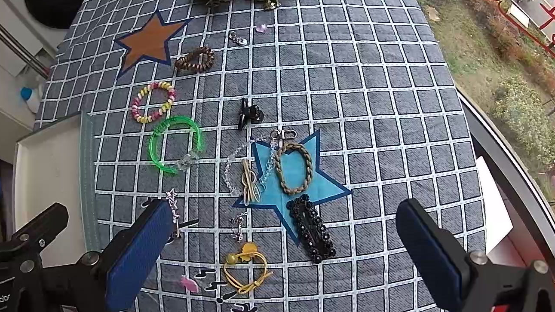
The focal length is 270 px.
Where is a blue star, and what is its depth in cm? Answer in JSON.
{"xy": [324, 189], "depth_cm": 30.6}
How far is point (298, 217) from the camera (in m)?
0.29
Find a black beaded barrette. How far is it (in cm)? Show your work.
Location: (315, 237)
Edges: (298, 234), (323, 223)
Size in pixels = sqrt((323 - 298)^2 + (234 - 223)^2) = 27 px
Physical size ≈ 3.0 cm
Distance = focal length * physical size / size in pixels = 270 * 3.0 / 27 = 30.0 cm
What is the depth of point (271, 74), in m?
0.37
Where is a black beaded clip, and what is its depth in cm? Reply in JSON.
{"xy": [250, 113], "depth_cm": 33.4}
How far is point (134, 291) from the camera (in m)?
0.07
